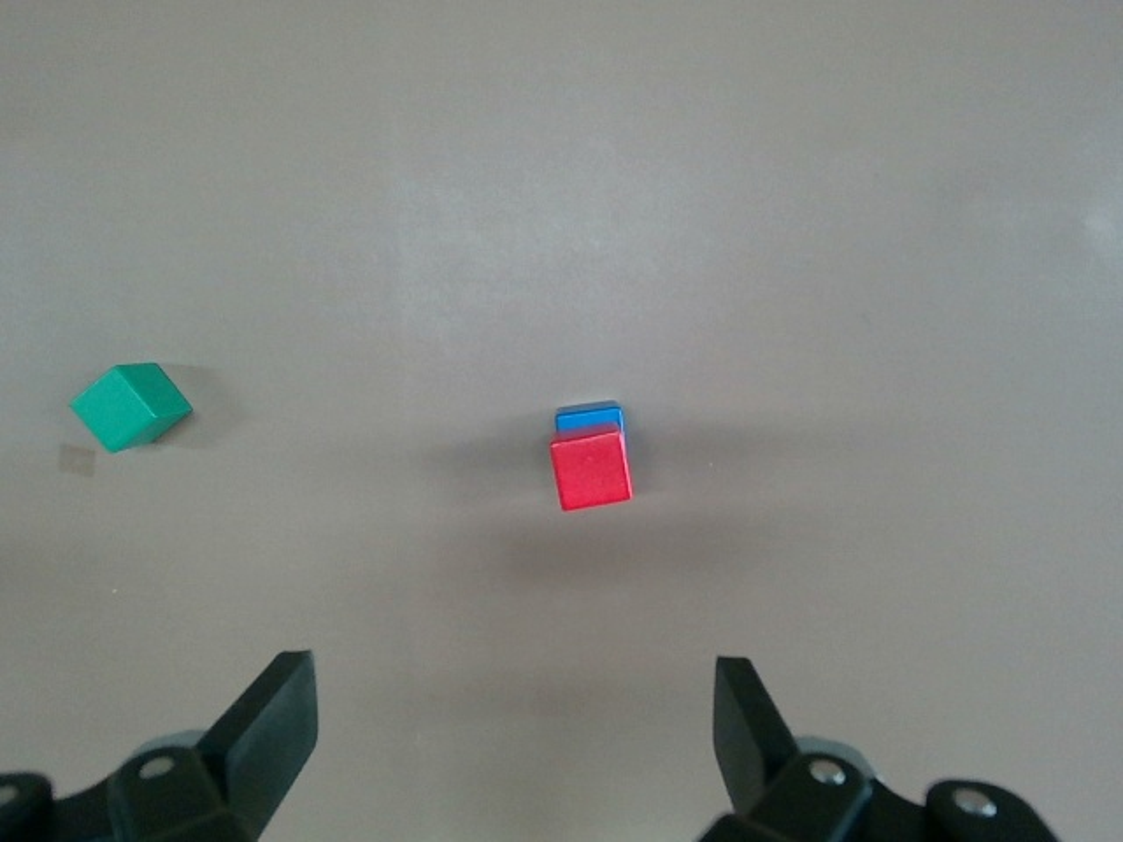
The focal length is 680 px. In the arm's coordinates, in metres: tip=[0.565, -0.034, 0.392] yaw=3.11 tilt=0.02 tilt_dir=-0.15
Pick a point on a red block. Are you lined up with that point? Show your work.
Red block: at (590, 456)
Going straight down, the gripper lands at: (553, 461)
Error right in the image ≈ 0.025 m
Error up in the image ≈ 0.003 m
Image right, in the arm's axes = (cos(yaw), sin(yaw)) = (cos(3.11), sin(3.11)) = (-1.000, 0.032)
Image up, in the arm's axes = (-sin(yaw), cos(yaw)) = (-0.032, -1.000)
Move = error right * image right + error up * image up = 0.025 * (-1.000, 0.032) + 0.003 * (-0.032, -1.000) = (-0.025, -0.002) m
Target = tip + move = (0.565, -0.034) + (-0.025, -0.002) = (0.540, -0.036) m
Length of the move = sqrt((-0.025)^2 + (-0.002)^2) = 0.025 m
Lined up (within 0.02 m)? 0.025 >= 0.02, so no
